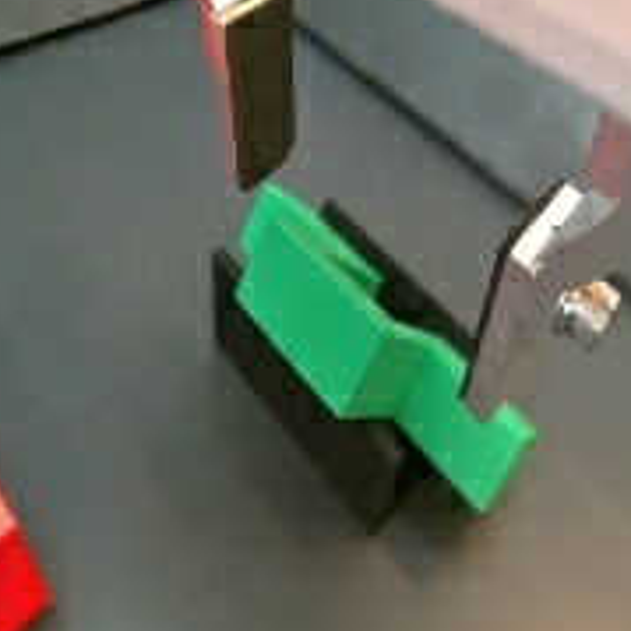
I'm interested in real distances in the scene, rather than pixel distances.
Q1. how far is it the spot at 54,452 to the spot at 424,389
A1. ~6.9 in

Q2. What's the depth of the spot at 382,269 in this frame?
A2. ~12.0 in

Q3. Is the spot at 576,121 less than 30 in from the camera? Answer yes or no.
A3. Yes

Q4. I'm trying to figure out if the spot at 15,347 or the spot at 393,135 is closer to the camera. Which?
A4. The spot at 15,347

